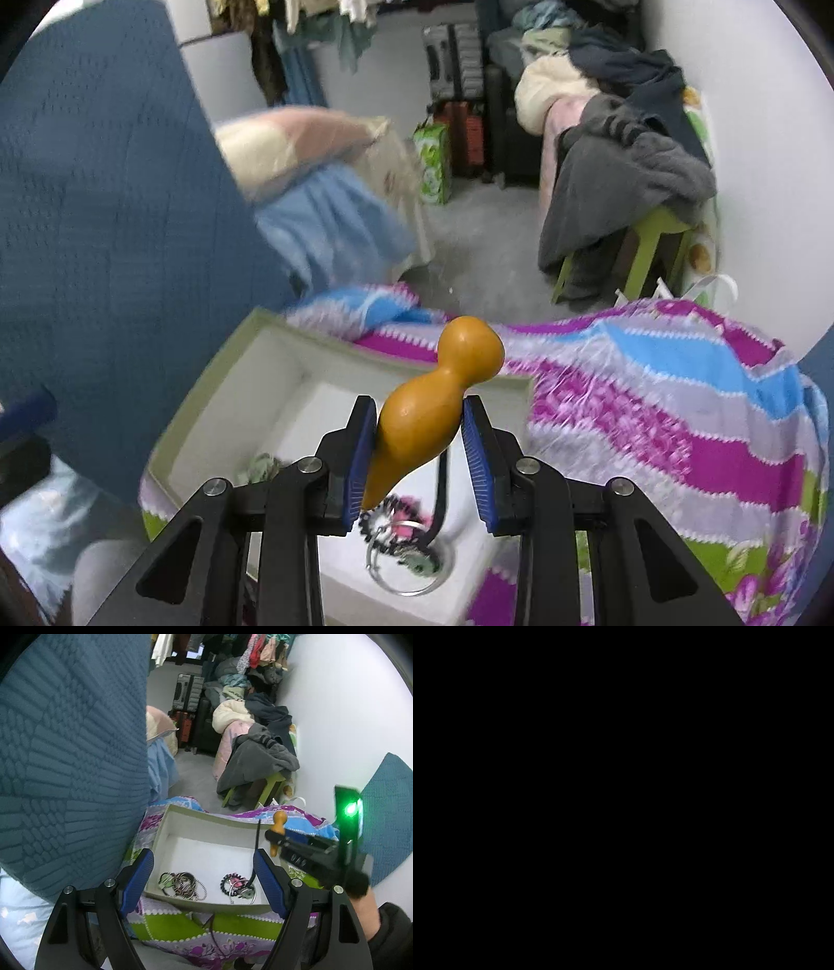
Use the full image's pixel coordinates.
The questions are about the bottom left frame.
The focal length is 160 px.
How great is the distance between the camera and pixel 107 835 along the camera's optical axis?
215 millimetres

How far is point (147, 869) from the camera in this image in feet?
0.320

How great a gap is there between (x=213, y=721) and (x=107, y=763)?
1.274 meters

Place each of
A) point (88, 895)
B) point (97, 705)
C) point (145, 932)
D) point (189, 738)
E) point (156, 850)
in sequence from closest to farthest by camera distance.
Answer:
point (88, 895), point (97, 705), point (145, 932), point (156, 850), point (189, 738)

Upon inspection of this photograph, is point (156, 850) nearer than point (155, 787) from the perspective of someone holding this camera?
Yes

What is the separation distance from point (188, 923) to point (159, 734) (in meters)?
0.486

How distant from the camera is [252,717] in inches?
39.76

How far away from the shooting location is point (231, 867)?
13.94 inches

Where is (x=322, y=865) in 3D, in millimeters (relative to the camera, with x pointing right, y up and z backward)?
(119, -58, -117)

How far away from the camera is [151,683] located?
5.146 feet

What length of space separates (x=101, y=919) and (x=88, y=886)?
16.3 cm

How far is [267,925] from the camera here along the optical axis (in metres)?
0.255

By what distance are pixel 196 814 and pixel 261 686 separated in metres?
1.572

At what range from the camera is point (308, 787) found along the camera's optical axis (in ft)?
2.699

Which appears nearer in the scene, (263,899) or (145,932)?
(145,932)

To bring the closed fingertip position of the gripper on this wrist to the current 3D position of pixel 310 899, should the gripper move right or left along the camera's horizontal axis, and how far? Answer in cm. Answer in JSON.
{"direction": "right", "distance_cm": 5.3}

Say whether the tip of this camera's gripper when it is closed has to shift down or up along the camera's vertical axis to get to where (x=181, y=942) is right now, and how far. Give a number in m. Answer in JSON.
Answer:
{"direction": "down", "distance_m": 0.155}

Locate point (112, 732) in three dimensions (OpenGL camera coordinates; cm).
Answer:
(-12.9, 10.8, -18.2)

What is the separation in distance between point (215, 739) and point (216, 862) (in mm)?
1418

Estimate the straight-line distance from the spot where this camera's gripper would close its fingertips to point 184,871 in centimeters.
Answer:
22.7

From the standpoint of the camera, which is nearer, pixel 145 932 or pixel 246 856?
pixel 145 932

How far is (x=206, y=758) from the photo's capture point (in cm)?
166.9

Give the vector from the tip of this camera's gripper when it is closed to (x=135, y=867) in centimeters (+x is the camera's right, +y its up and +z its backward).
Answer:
(-4.1, -0.2, 4.5)

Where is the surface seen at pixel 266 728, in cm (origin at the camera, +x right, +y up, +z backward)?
(39.5, 49.1, -84.9)

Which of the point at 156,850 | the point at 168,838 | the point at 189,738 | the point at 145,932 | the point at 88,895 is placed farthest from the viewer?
the point at 189,738

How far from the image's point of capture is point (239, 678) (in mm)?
1110

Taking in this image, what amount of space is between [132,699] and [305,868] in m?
0.345
